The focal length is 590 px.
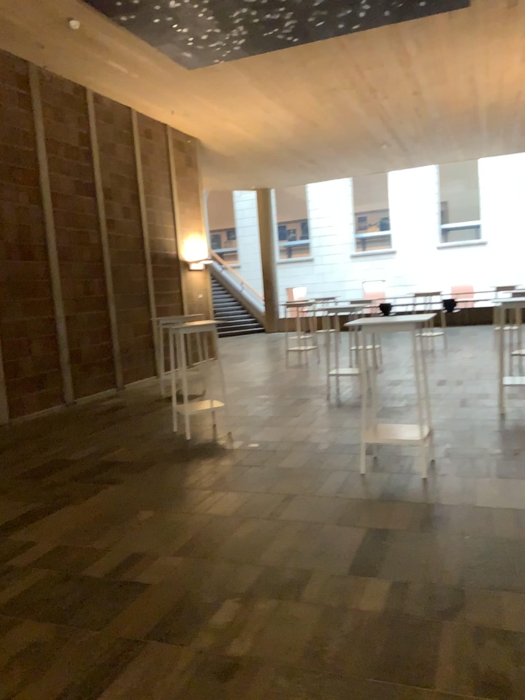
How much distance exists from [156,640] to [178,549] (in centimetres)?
86

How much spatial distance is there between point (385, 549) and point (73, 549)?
1827 millimetres

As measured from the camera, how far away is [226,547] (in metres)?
3.35

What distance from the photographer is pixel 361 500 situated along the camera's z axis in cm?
394

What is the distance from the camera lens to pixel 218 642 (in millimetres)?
2465

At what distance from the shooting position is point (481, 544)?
3.19 m

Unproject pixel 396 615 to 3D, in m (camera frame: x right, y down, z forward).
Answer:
(0.58, 1.17, 2.55)

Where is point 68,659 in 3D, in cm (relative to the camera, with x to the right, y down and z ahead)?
(-81, 129, 243)

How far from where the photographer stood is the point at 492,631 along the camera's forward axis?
240cm

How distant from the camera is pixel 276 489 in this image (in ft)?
14.0

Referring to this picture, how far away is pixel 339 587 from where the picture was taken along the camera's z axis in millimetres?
2816

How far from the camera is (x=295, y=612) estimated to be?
263 centimetres

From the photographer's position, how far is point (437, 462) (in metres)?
4.58

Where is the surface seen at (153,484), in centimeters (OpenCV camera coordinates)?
(-86, 106, 457)
